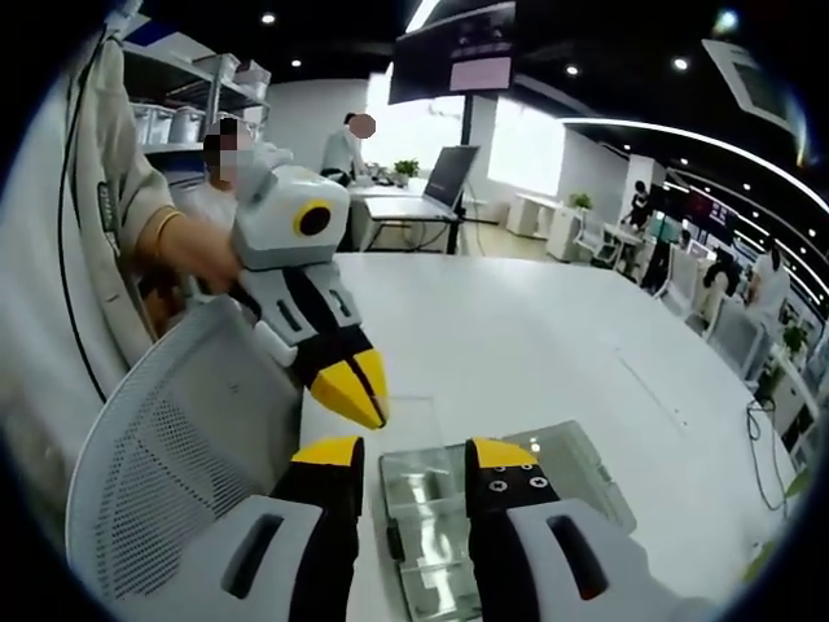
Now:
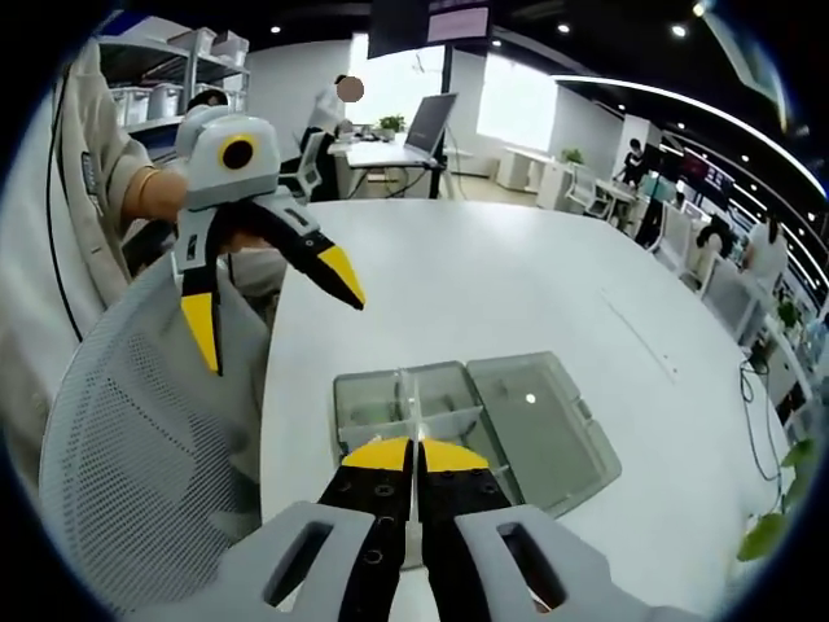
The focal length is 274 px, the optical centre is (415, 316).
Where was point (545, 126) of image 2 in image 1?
[554, 170]
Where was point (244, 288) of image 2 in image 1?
hidden
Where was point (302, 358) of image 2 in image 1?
[334, 425]
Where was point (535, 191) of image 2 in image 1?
[544, 237]
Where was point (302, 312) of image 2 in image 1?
hidden
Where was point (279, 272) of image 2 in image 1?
hidden
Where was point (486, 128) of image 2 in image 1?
[496, 173]
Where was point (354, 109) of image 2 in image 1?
[367, 147]
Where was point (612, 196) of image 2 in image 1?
[619, 240]
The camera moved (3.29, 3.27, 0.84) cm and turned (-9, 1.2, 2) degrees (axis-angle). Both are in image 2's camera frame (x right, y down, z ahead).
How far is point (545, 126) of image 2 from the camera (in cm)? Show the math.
Match in image 1: (554, 170)
Lens distortion: too large to triangulate
Estimated depth ~ 380.0 cm
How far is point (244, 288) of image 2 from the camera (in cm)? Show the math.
Match in image 1: hidden, so can't triangulate
Estimated depth ~ 84.7 cm
